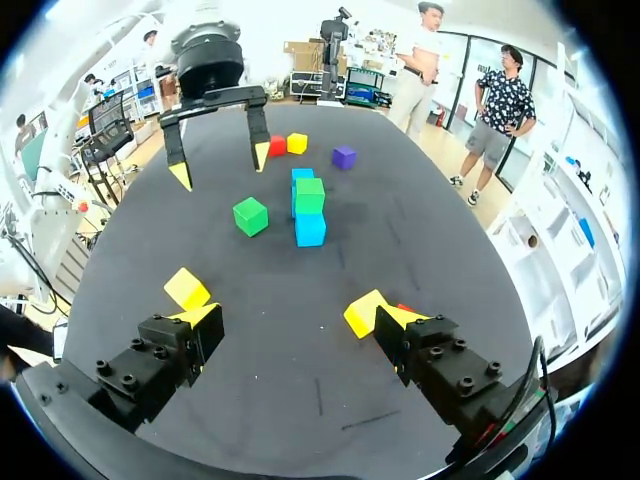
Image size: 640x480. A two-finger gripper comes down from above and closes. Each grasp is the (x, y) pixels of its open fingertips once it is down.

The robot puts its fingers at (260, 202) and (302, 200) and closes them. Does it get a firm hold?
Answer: No

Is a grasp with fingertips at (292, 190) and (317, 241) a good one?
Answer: Yes

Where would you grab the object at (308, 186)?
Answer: [[286, 213], [331, 213]]

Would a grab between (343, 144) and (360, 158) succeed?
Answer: No

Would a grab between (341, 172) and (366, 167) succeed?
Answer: No

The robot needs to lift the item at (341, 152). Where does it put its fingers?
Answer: [[332, 164], [357, 160]]

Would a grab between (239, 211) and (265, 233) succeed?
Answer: Yes

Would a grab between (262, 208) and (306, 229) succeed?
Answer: No

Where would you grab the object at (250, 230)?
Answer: [[227, 240], [272, 204]]

